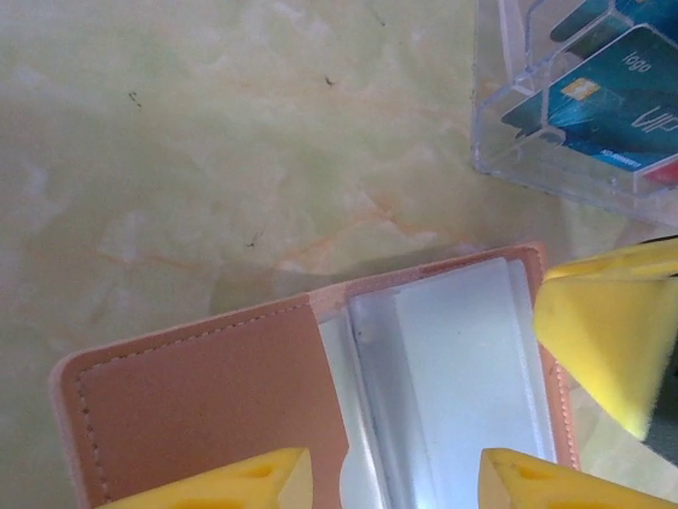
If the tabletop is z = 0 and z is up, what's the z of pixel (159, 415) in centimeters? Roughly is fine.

About 2 cm

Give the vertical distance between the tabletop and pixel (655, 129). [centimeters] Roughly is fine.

About 3 cm

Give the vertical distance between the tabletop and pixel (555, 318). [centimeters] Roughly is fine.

About 5 cm

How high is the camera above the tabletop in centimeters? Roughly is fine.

About 13 cm

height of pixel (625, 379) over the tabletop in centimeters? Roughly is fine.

About 7 cm

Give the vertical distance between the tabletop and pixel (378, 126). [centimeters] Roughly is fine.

About 0 cm

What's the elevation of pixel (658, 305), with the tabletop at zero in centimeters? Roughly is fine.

About 8 cm

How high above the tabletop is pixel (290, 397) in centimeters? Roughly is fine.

About 2 cm

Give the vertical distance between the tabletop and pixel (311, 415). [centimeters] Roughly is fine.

About 2 cm

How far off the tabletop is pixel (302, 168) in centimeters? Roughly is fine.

About 0 cm

